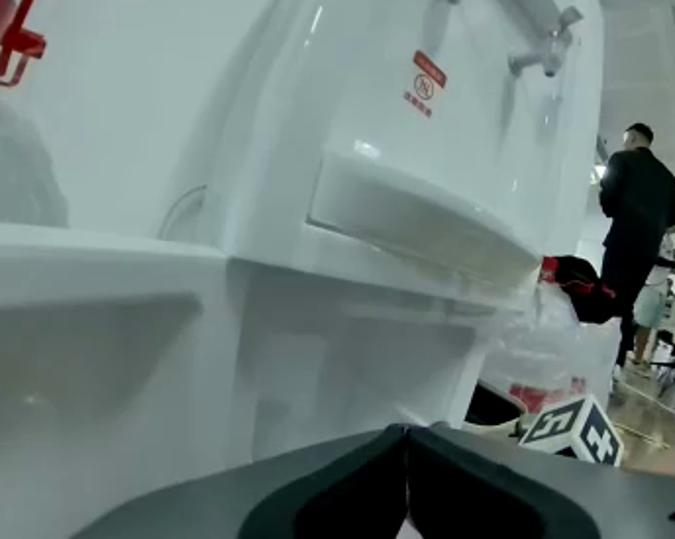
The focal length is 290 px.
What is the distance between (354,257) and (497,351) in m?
0.421

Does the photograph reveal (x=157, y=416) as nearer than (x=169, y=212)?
Yes

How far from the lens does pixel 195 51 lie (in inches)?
11.83

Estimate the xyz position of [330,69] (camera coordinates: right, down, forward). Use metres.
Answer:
(-0.006, -0.092, 0.125)

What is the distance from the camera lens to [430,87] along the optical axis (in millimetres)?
182

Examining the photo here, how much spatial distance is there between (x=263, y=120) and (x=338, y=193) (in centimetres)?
4.7

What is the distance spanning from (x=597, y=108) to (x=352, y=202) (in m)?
1.469

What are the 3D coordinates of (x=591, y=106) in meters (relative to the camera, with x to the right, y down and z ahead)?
(0.983, -0.693, 0.841)

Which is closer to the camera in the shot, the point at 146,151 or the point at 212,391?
the point at 212,391

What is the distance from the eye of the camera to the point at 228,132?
0.297 m

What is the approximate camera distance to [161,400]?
0.114 meters

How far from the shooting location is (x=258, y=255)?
0.411ft

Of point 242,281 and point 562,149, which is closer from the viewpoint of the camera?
point 242,281

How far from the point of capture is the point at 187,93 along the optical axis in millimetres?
308

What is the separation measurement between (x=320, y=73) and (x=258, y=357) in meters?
0.155

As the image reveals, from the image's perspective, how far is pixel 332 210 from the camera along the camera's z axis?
134 millimetres

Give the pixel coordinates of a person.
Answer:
(632, 208)

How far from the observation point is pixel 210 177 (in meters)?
0.328
